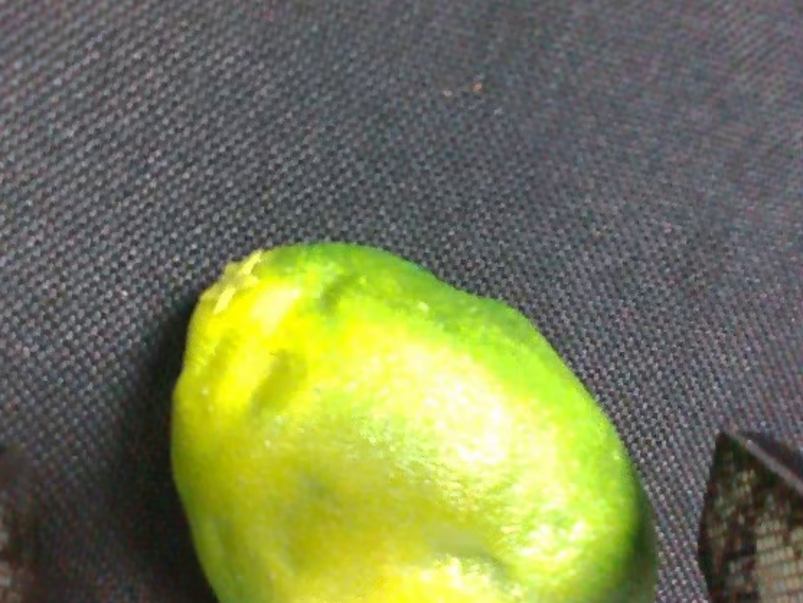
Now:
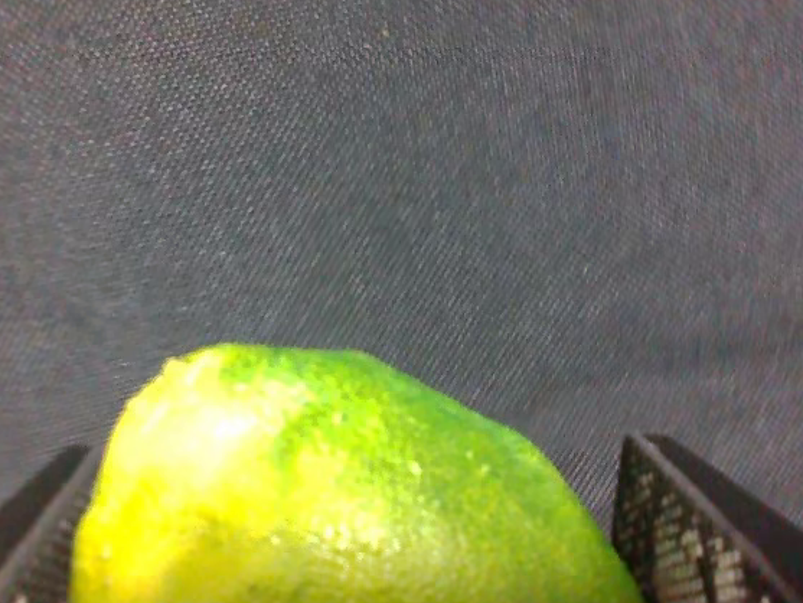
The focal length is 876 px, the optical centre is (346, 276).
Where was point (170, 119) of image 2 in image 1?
[131, 69]
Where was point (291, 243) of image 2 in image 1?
hidden
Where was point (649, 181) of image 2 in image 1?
[707, 408]
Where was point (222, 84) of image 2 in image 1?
[229, 53]
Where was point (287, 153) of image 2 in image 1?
[279, 190]
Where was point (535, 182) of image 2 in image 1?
[578, 358]
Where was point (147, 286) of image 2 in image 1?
out of view
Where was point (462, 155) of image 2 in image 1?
[505, 286]
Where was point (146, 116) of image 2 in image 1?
[95, 48]
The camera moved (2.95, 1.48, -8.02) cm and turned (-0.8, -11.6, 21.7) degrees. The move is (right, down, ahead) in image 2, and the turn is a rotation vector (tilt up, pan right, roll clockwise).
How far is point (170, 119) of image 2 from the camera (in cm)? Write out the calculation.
In image 1: (131, 69)
Lens distortion: small
Corrected for the turn = (131, 69) rotated by (0.8, 11.6, -21.7) degrees = (247, 123)
Shift in x = 247 - 170 = 77 px
Pixels from centre = 247 - 346 = -99 px
Depth = (focal length · move right - pixels from centre · move ahead) / shift = (876 · 2.95 - (-99) · (-8.02)) / 77 = (2584.2 - 793.98) / 77 = 1790.22 / 77 = 23.2 cm
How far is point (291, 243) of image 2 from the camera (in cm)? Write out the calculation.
In image 1: hidden, so can't triangulate
Depth by eye ≈ 23.8 cm
